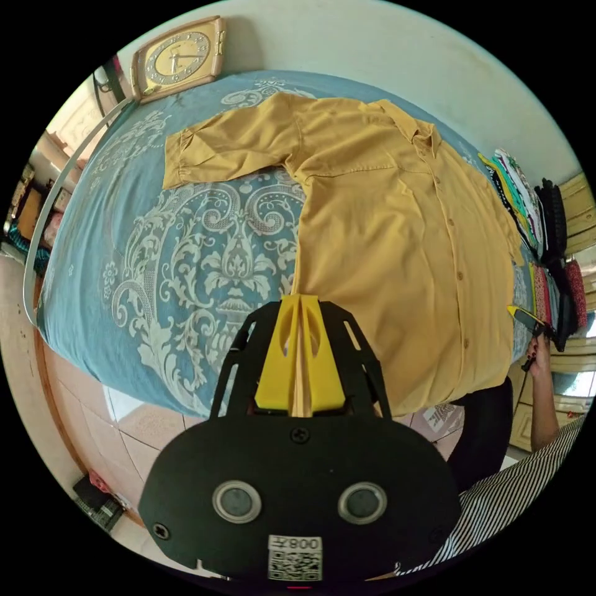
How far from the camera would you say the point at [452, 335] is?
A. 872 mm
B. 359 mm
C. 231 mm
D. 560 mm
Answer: C
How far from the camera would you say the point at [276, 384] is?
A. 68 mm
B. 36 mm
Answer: A
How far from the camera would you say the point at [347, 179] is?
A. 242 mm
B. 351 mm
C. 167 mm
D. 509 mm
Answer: A
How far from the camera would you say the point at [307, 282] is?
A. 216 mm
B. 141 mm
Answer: A
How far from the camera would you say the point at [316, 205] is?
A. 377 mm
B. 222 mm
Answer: B
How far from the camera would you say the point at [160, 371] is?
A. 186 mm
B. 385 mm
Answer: A
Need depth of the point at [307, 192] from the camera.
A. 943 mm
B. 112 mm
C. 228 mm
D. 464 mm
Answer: C
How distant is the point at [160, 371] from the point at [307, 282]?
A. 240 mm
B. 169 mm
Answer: A
